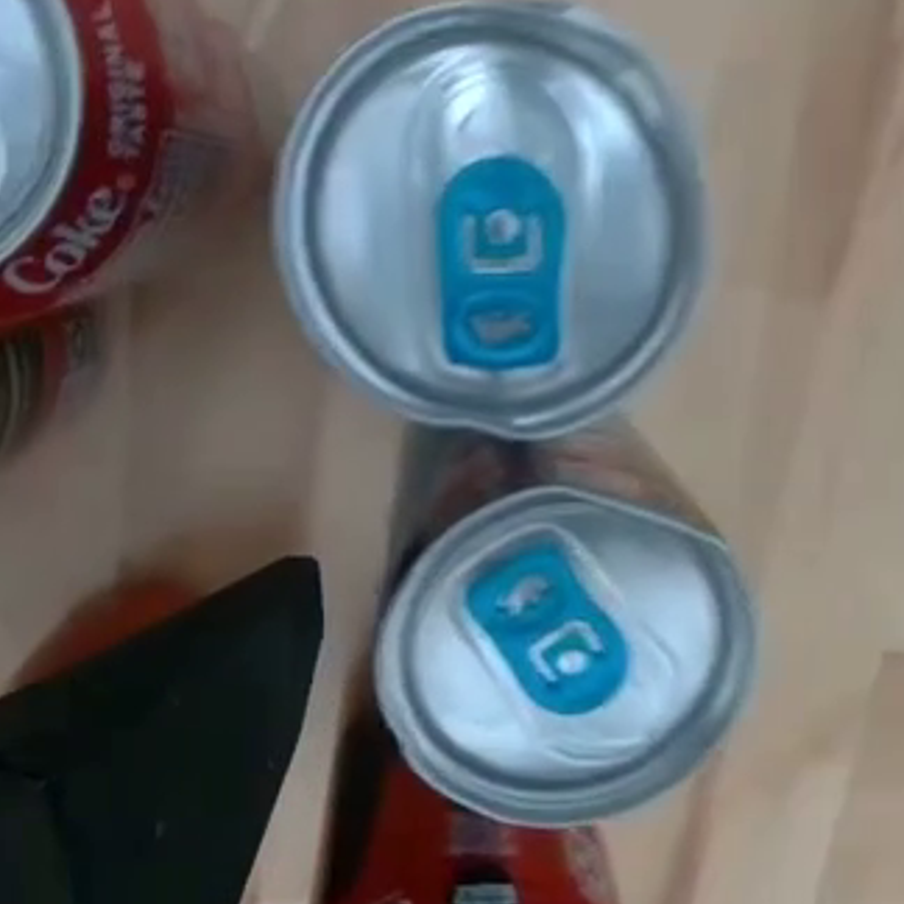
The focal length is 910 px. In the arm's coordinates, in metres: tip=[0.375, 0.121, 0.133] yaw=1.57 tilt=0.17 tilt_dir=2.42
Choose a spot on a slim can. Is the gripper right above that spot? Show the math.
Slim can: pixel (567, 631)
Going straight down, the gripper lands at: (623, 559)
Gap right in the image ≈ -0.007 m
Gap up in the image ≈ -0.009 m
Image right, in the arm's axes = (cos(yaw), sin(yaw)) = (cos(1.57), sin(1.57)) = (0.001, 1.000)
Image up, in the arm's axes = (-sin(yaw), cos(yaw)) = (-1.000, 0.001)
Move = gap right × image right + gap up × image up = -0.007 × (0.001, 1.000) + (-0.009) × (-1.000, 0.001) = (0.009, -0.007) m
New position = tip + move = (0.375, 0.121) + (0.009, -0.007) = (0.384, 0.114) m
Distance to move = √(0.009² + (-0.007)²) = 0.011 m
Lined up (within 0.02 m)? 0.011 < 0.02, so yes
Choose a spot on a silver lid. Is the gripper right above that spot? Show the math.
Silver lid: pixel (492, 227)
Going straight down, the gripper lands at: (623, 559)
Gap right in the image ≈ -0.016 m
Gap up in the image ≈ 0.043 m
Image right, in the arm's axes = (cos(yaw), sin(yaw)) = (cos(1.57), sin(1.57)) = (0.001, 1.000)
Image up, in the arm's axes = (-sin(yaw), cos(yaw)) = (-1.000, 0.001)
Move = gap right × image right + gap up × image up = -0.016 × (0.001, 1.000) + 0.043 × (-1.000, 0.001) = (-0.043, -0.016) m
New position = tip + move = (0.375, 0.121) + (-0.043, -0.016) = (0.332, 0.105) m
Distance to move = √((-0.043)² + (-0.016)²) = 0.046 m
Lined up (within 0.02 m)? 0.046 ≥ 0.02, so no
